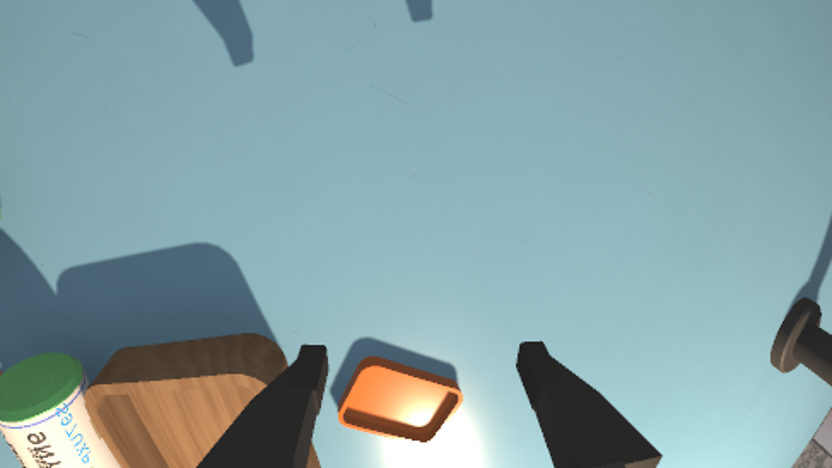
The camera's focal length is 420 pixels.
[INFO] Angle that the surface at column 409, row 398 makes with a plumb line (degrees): 90
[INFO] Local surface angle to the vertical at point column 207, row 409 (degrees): 90
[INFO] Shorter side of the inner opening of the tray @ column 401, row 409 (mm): 46
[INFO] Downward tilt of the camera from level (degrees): 70
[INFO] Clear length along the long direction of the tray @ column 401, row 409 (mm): 65
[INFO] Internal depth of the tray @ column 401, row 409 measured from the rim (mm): 8
